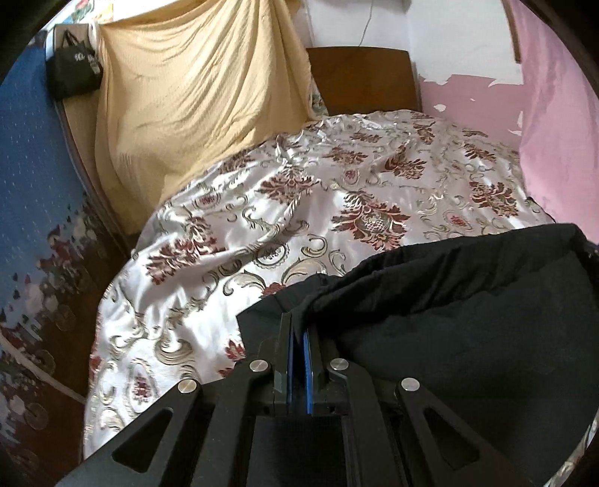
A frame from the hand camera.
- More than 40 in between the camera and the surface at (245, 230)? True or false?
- False
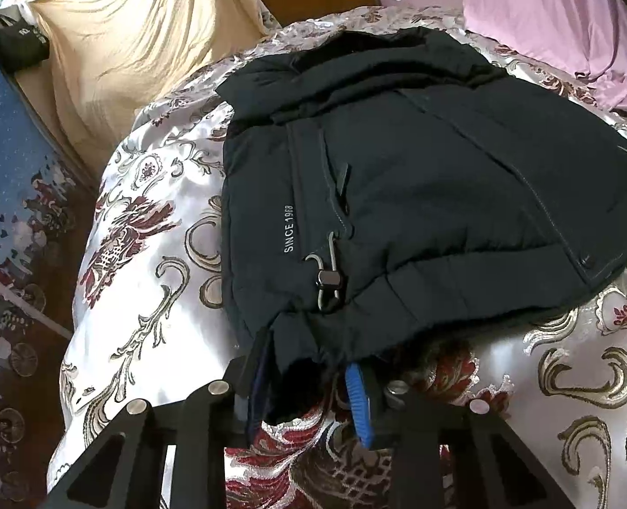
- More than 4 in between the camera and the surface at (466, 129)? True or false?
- True
